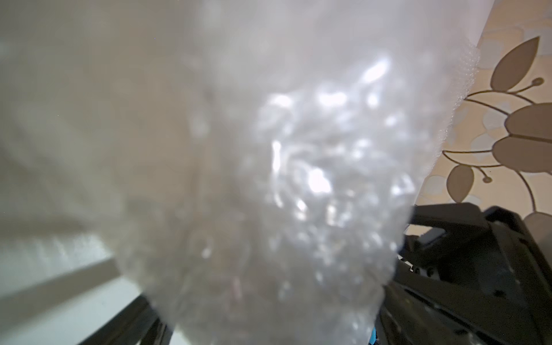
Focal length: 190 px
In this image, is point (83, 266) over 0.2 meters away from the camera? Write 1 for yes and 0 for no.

0

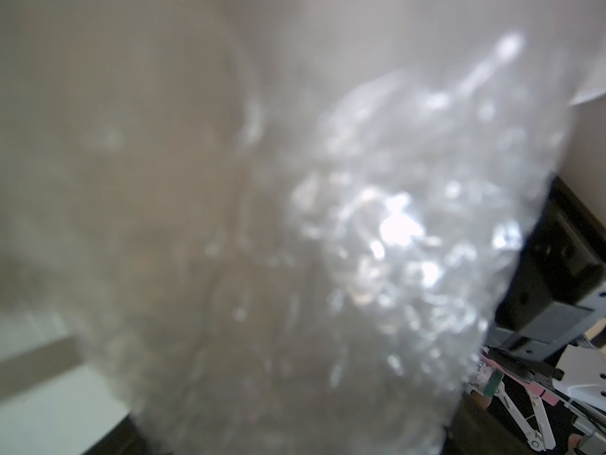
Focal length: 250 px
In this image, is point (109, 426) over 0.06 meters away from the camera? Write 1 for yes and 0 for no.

1

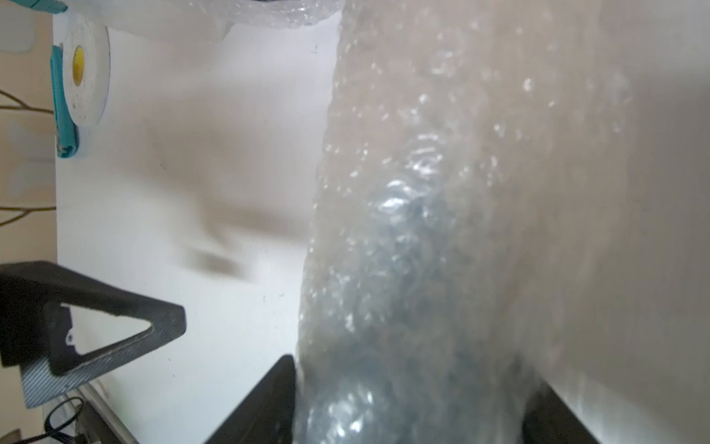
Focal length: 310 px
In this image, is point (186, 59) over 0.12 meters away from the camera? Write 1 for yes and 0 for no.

1

